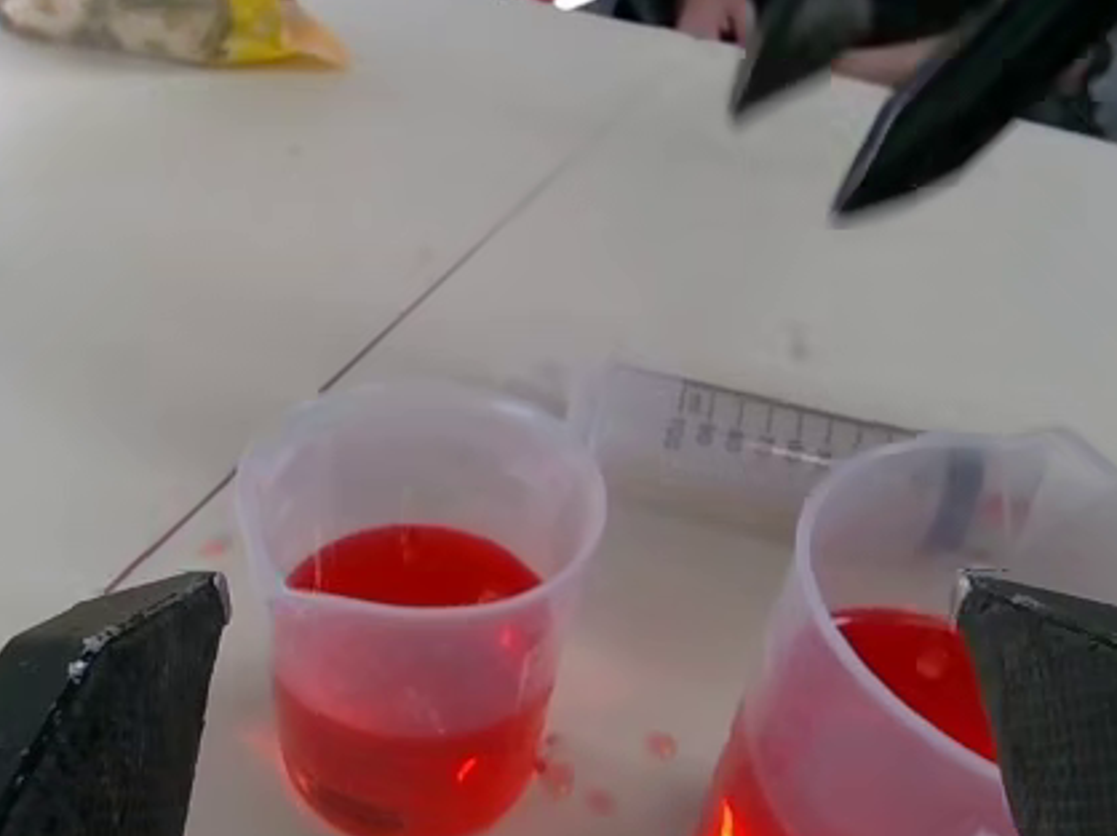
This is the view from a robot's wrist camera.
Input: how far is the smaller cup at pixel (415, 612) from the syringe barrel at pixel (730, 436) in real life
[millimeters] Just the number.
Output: 177
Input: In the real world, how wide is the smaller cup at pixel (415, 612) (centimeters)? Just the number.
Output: 6.4
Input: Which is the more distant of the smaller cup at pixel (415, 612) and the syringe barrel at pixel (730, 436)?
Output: syringe barrel
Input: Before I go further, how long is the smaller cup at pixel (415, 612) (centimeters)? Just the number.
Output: 10.5
